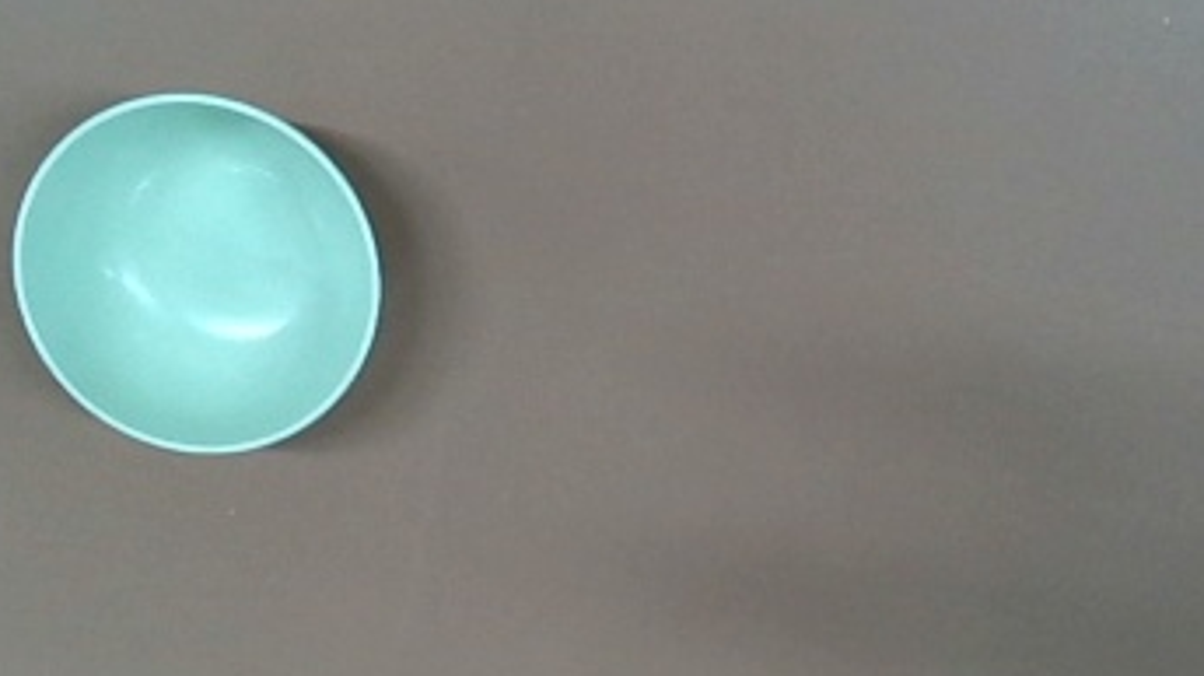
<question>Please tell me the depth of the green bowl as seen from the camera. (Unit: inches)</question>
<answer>about 21.3 in</answer>
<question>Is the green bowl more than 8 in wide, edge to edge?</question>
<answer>no</answer>
